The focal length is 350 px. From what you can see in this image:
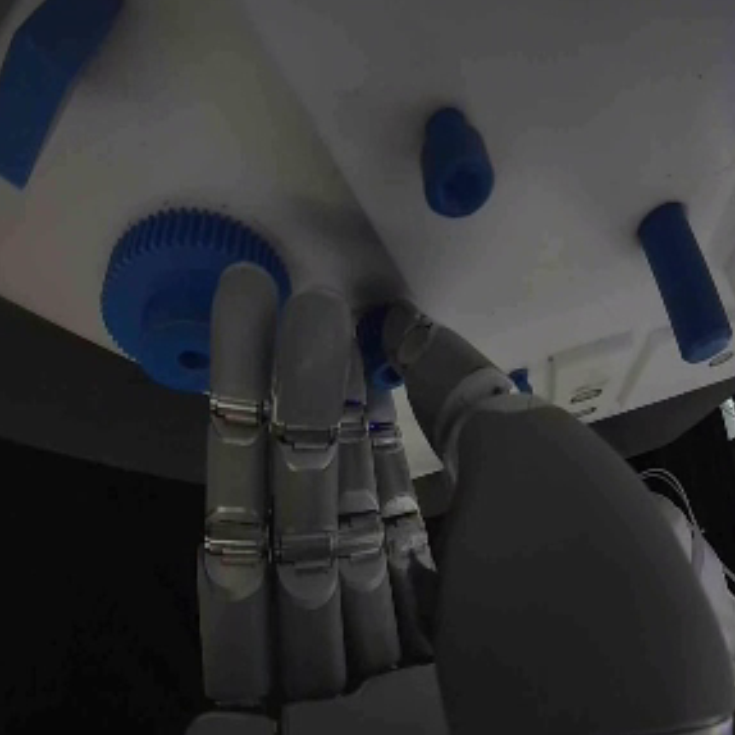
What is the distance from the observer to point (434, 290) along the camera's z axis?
110 mm

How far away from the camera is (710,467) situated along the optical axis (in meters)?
0.944

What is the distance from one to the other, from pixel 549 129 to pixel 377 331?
0.269ft

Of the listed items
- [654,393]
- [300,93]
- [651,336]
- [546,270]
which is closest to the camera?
[300,93]

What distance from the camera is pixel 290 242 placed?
0.104 meters

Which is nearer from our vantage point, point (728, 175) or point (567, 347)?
point (728, 175)

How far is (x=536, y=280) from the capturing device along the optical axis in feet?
0.342

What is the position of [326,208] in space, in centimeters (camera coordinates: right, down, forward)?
(-1.2, -3.6, 9.6)

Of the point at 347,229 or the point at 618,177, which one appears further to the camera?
the point at 347,229

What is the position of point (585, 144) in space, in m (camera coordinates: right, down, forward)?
(0.046, -0.044, 0.065)

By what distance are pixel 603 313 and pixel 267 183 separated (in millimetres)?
149

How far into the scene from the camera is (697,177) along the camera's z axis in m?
0.063

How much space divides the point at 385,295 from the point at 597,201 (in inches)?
3.02

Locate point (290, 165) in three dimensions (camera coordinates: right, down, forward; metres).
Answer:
(-0.021, -0.041, 0.084)

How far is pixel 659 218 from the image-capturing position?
0.240ft

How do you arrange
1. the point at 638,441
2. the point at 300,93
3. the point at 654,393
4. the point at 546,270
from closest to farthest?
the point at 300,93 → the point at 546,270 → the point at 654,393 → the point at 638,441

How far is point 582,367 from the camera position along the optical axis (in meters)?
0.172

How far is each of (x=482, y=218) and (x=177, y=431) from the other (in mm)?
200

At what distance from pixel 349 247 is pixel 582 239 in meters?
0.071

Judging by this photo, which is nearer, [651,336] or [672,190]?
[672,190]

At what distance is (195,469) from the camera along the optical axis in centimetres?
25.9

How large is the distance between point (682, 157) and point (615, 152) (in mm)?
22

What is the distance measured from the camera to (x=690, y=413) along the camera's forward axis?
1.111ft
